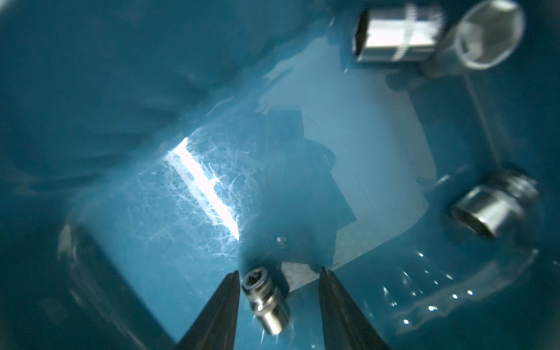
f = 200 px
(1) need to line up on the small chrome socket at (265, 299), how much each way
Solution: left by 6 millimetres, down by 7 millimetres
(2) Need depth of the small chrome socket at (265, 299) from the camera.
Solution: 95 millimetres
